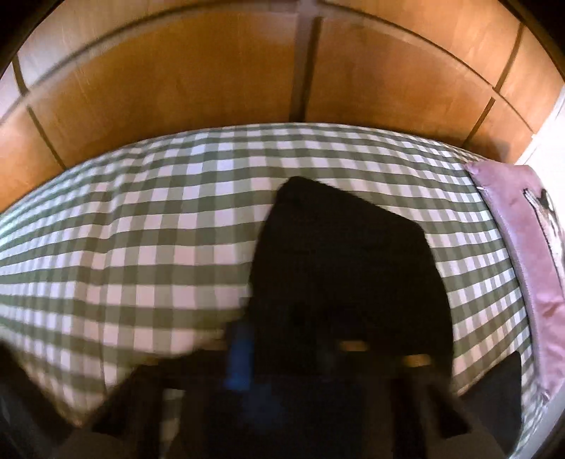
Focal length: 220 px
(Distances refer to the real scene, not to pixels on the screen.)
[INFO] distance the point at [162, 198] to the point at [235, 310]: 0.114 m
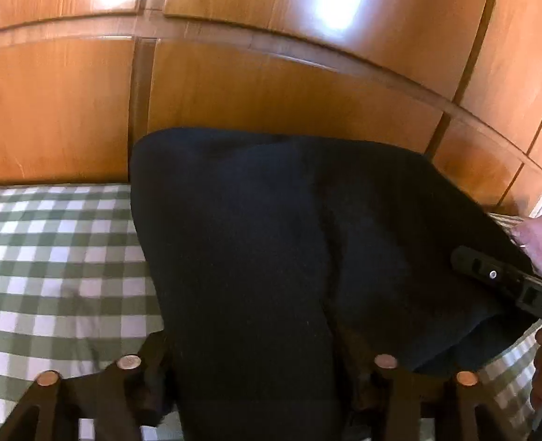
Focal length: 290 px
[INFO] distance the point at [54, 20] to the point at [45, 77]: 0.055 m
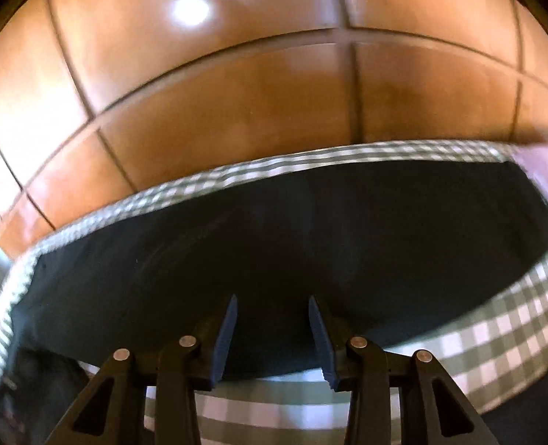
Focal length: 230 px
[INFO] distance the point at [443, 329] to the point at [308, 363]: 0.091 m
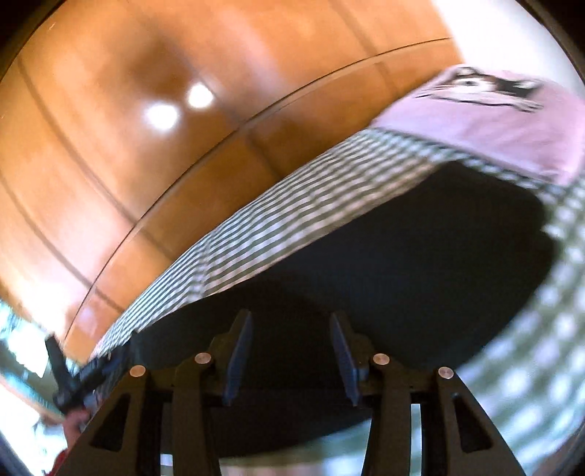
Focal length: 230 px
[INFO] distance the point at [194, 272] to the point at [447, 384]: 0.455 m
